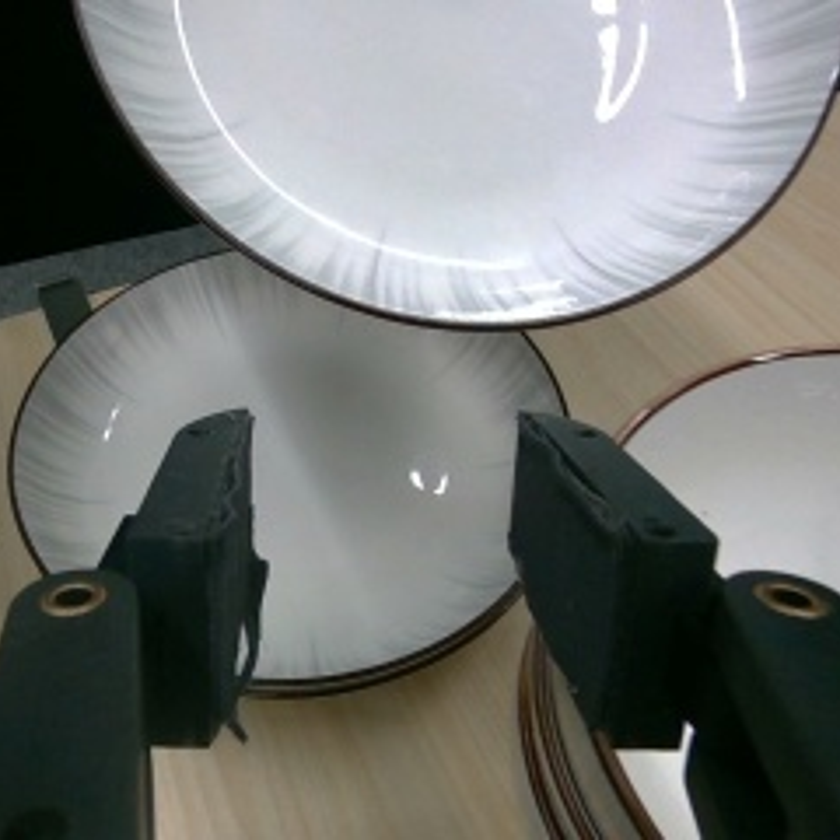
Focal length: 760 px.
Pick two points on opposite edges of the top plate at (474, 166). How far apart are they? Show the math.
Actual size ≈ 14.5 cm
Edge pixels: (155, 164), (796, 164)
Size in the image = 796 − 155 = 641 px
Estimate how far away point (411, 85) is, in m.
0.195
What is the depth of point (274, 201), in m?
0.181
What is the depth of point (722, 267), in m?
0.359
